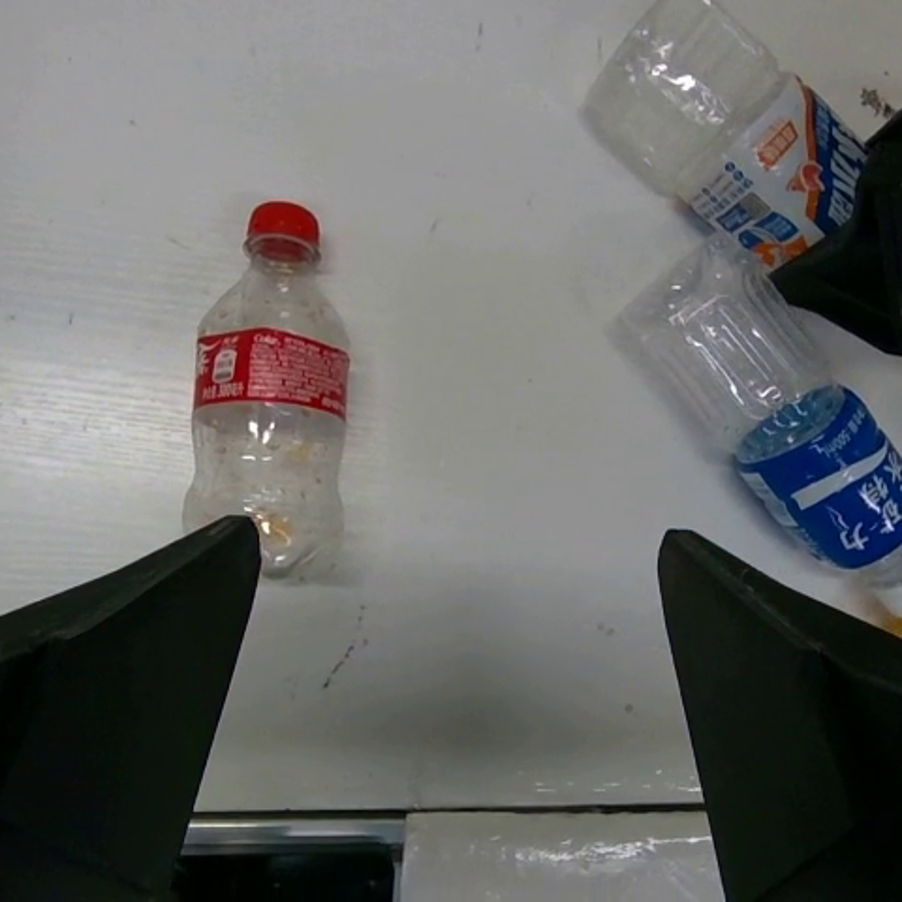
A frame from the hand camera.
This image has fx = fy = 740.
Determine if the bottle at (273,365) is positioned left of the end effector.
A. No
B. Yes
B
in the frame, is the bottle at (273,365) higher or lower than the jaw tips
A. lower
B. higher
B
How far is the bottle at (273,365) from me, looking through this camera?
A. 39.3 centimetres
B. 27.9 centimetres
B
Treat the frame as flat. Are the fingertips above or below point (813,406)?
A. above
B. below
B
